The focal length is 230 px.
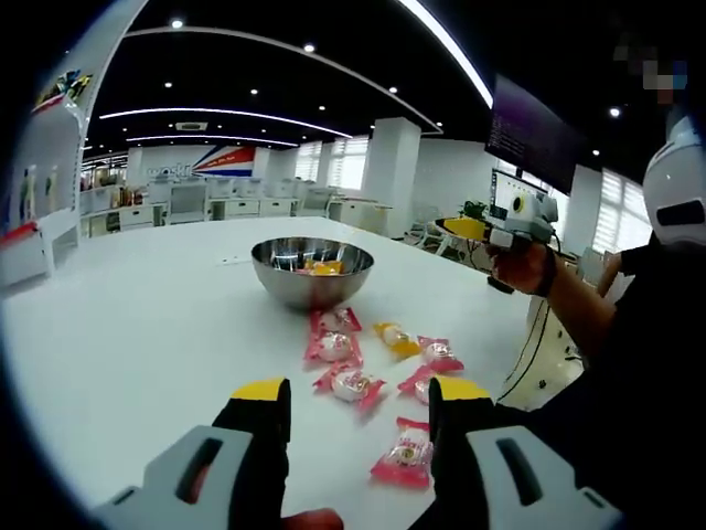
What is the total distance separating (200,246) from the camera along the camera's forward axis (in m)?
0.580

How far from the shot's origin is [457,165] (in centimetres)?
440.8

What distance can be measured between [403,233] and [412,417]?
465.0cm

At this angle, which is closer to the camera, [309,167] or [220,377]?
[220,377]

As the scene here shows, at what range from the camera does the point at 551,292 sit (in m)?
0.275

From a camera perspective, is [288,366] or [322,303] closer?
[288,366]

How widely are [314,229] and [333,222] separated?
0.783 feet

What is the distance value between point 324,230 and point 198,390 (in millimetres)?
880

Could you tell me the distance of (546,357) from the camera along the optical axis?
58.94 inches

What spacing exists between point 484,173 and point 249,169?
244.92 inches

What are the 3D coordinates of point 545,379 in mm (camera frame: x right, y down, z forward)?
(1453, 865, 1242)

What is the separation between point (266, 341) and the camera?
0.910ft

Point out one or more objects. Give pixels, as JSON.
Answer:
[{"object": "steel bowl", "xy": [312, 271]}, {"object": "white table", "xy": [132, 331]}]

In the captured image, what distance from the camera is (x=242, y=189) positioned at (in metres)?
2.144

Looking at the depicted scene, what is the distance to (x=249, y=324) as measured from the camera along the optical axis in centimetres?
30.4

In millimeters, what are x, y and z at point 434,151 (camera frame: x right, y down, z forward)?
(1684, -2692, 4687)

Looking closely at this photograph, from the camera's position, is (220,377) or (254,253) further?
(254,253)

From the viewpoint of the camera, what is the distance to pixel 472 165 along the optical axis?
4.187 meters
